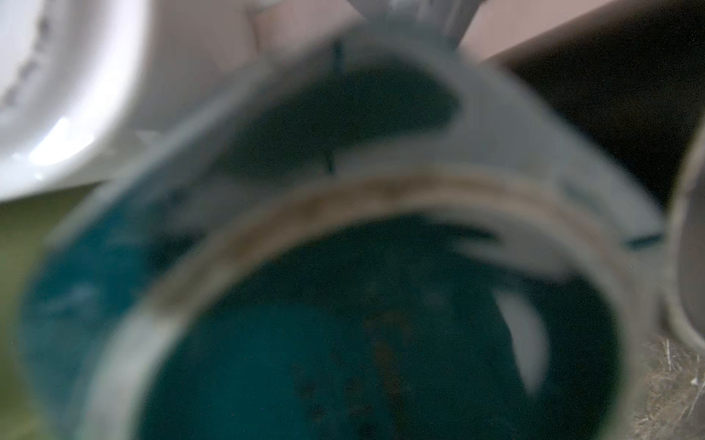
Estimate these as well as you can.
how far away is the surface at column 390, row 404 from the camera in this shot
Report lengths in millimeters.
64
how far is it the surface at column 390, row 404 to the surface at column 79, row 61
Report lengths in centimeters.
8.9
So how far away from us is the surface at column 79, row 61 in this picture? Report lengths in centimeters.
3.7
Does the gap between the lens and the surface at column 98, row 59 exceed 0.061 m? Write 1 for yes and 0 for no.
0
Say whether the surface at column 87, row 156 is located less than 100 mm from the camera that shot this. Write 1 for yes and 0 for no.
1
